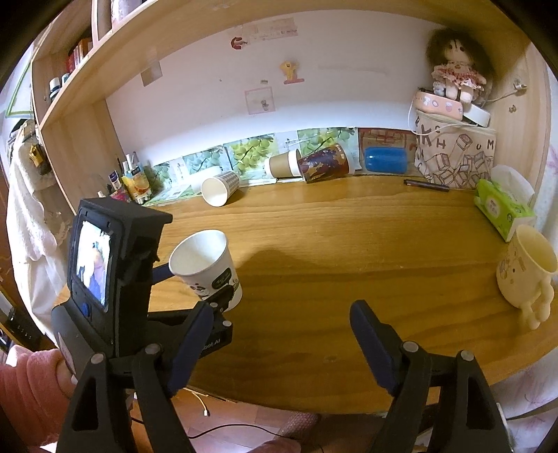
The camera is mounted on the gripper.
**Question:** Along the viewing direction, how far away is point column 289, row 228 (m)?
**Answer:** 0.367 meters.

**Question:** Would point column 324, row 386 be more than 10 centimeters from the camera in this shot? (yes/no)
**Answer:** Yes.

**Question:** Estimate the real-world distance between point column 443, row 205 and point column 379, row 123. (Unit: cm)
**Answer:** 26.4 centimeters.

